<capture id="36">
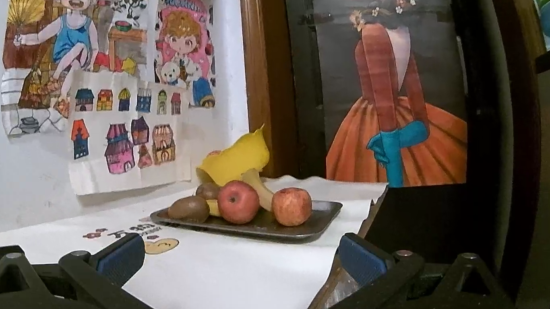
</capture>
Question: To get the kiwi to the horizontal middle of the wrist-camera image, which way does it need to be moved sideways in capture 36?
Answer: right

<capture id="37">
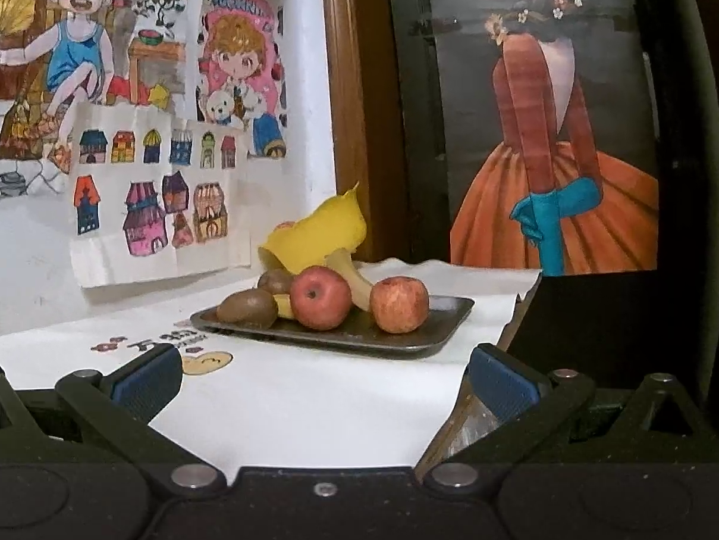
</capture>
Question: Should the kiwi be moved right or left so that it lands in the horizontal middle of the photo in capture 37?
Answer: right

